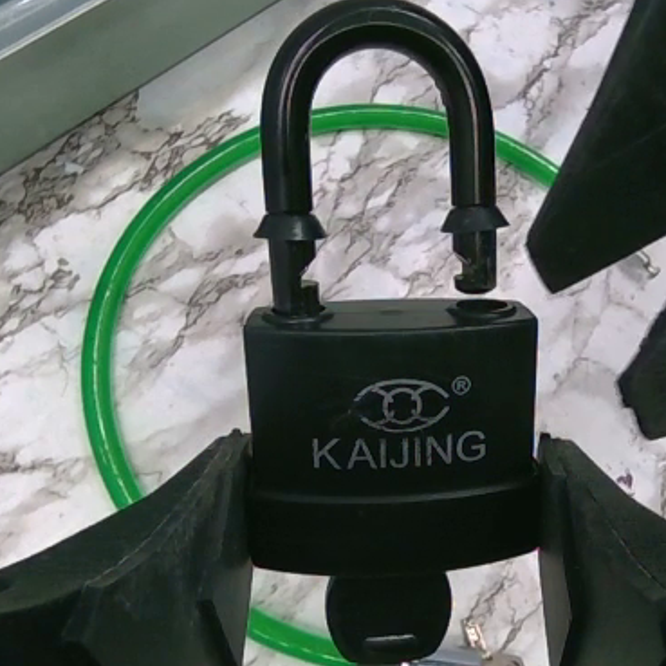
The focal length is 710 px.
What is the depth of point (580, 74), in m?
0.45
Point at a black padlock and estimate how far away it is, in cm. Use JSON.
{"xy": [390, 432], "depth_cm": 12.3}
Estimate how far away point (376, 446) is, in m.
0.12
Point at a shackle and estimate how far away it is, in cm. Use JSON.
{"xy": [378, 26], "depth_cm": 11.8}
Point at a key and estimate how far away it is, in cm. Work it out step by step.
Position in the image: (388, 621)
Edge pixels: (327, 621), (450, 617)
Size in pixels = sqrt((450 - 327)**2 + (621 - 617)**2) = 123 px
Actual size ~ 2.3 cm
Depth = focal length * actual size / size in pixels = 710 * 2.3 / 123 = 13.3 cm
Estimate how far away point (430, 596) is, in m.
0.14
